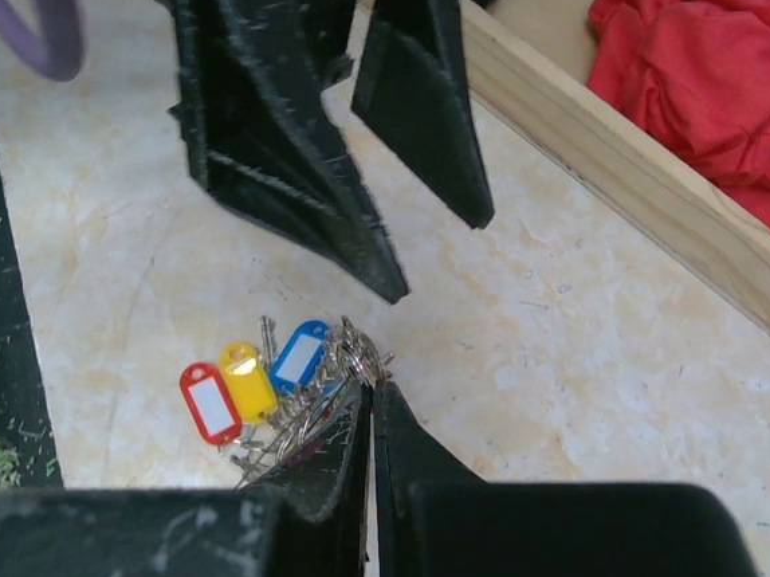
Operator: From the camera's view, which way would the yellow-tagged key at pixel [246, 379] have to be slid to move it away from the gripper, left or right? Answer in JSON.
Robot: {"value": "left"}
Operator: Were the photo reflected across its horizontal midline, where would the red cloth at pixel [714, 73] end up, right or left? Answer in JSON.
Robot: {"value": "right"}
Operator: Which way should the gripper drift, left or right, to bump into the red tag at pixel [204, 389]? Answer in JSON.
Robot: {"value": "left"}
